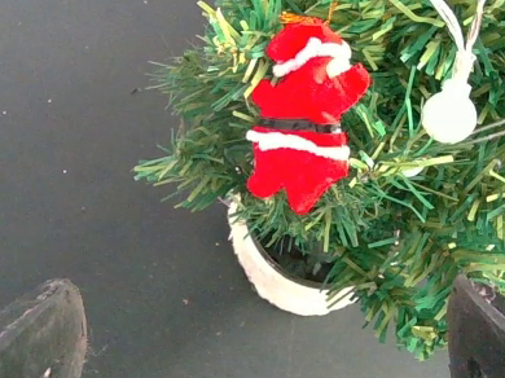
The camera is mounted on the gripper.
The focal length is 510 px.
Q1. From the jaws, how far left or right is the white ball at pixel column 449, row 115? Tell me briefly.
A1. About 2.0 inches to the right, I think.

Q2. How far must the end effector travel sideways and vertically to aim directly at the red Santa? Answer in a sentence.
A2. Move 0.3 inches to the right and 0.2 inches up to align with the red Santa.

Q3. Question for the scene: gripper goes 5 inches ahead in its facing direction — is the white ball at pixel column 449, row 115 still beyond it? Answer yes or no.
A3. no

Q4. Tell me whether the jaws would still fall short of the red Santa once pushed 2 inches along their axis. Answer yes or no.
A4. yes

